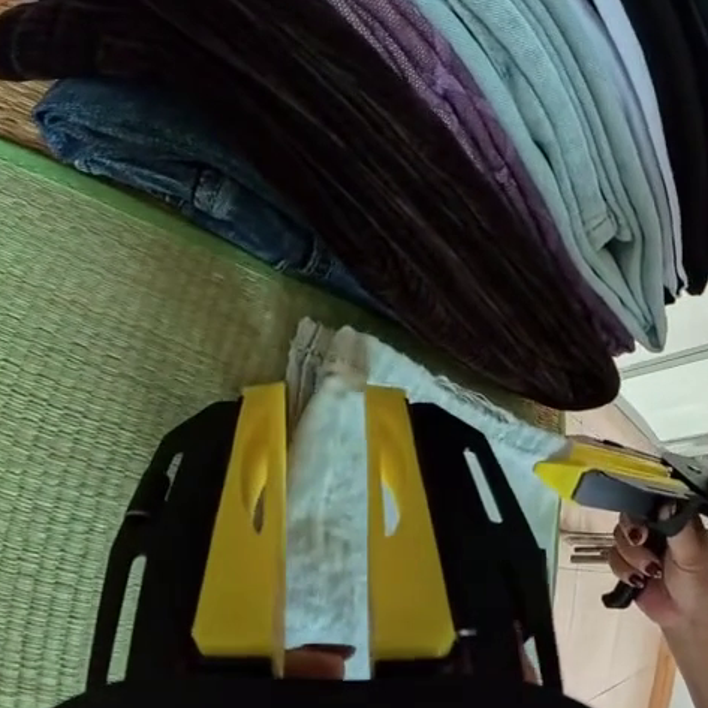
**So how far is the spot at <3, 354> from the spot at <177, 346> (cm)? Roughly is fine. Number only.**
6

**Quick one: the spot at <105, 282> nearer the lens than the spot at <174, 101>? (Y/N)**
N

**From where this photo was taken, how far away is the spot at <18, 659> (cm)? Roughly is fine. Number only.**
7

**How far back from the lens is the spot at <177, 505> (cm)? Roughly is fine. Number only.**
8

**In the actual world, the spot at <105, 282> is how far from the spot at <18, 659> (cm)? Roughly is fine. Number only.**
12

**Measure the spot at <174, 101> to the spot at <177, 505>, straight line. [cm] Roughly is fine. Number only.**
11

